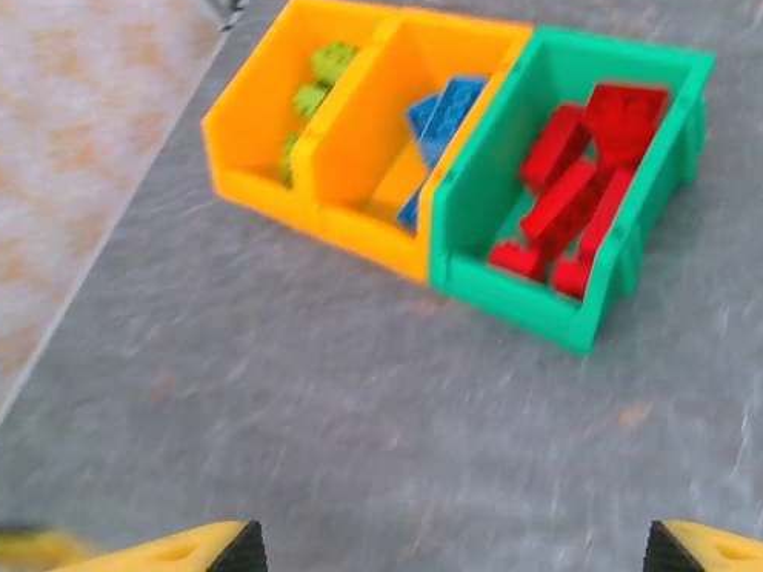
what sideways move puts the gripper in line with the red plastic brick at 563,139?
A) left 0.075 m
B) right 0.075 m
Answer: B
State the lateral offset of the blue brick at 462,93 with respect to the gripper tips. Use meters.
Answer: Right 0.007 m.
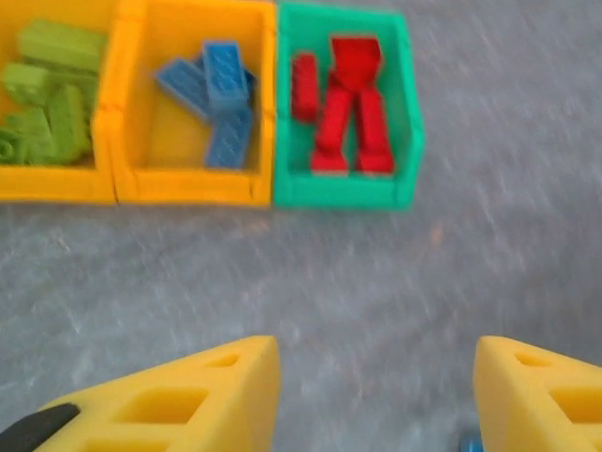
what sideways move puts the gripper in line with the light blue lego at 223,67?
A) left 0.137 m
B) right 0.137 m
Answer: A
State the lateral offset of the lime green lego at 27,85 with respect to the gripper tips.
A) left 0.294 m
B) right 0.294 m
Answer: A
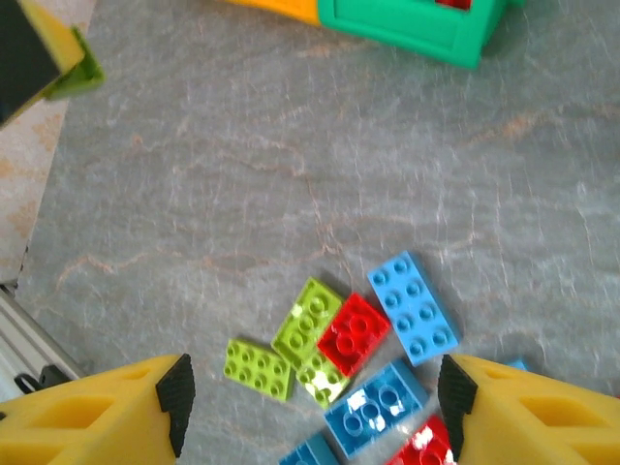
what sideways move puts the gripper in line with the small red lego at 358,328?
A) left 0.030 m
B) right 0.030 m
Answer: B
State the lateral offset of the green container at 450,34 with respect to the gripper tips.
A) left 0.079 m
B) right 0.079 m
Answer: B
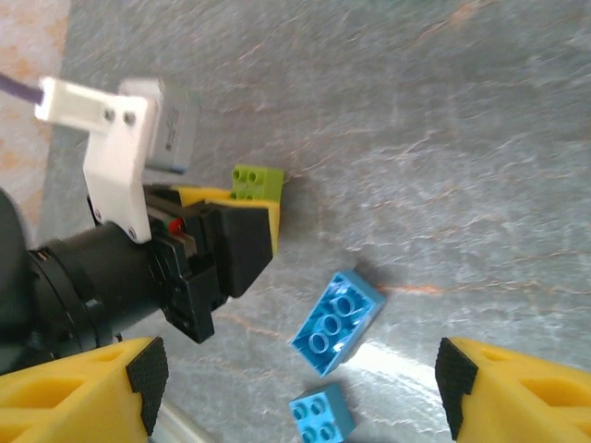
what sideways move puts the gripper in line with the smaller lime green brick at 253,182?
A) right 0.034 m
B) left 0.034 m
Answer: B
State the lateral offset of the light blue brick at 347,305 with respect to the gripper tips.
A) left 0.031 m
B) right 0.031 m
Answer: B
